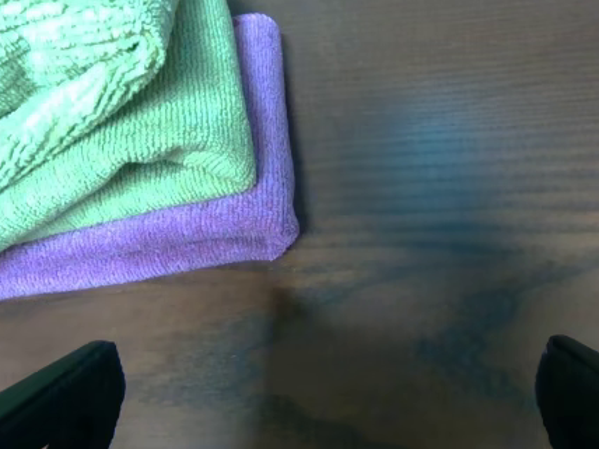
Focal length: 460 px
Are the gripper fingertips closer than 5.4 centimeters to the green cloth @ (164, 157)? Answer yes or no.
No.

Are the gripper fingertips closer than 3.5 centimeters to the pink-purple cloth @ (238, 227)? Answer yes or no.
No.

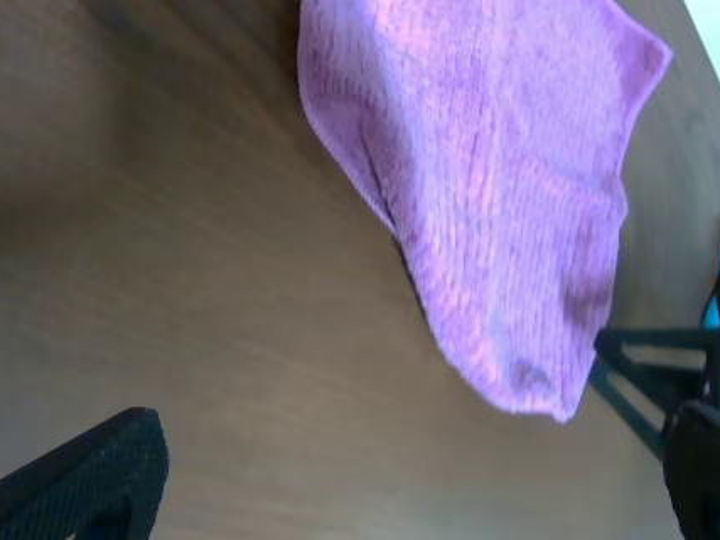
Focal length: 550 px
Are the gripper fingertips closer than 11 centimeters to the pink-purple cloth @ (481, 70)? Answer yes or no.
No.

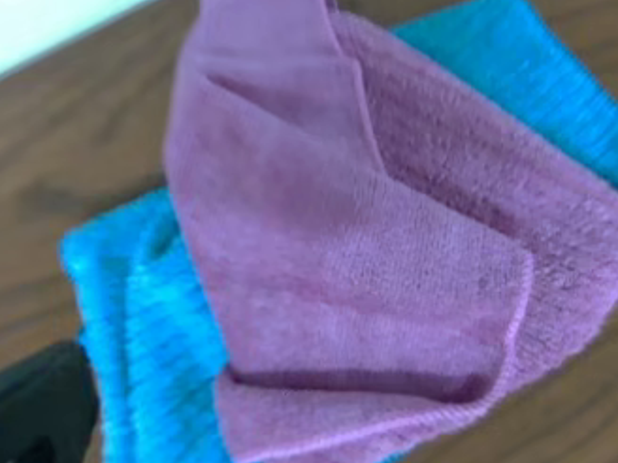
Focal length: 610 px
Are the gripper fingertips closer than 23 centimeters to the pink-purple cloth @ (421, 255)? Answer yes or no.
Yes.

